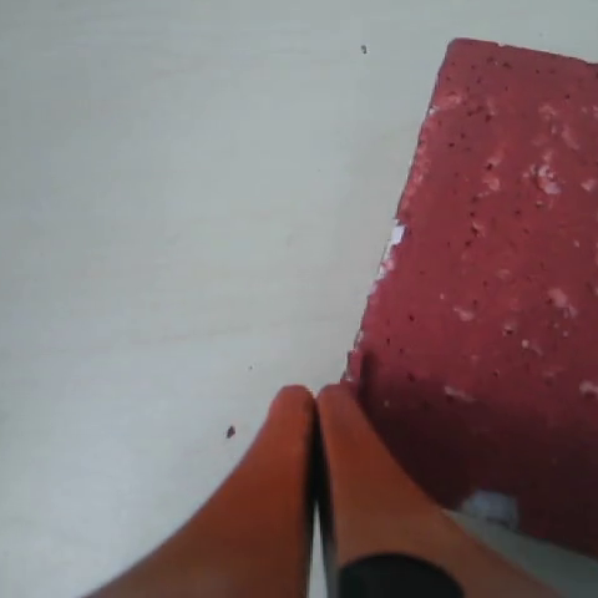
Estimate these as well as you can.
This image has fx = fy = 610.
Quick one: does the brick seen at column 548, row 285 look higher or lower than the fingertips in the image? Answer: higher
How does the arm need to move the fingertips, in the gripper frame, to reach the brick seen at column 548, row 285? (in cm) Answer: 5.0 cm to the right, 2.2 cm up and 2.2 cm forward
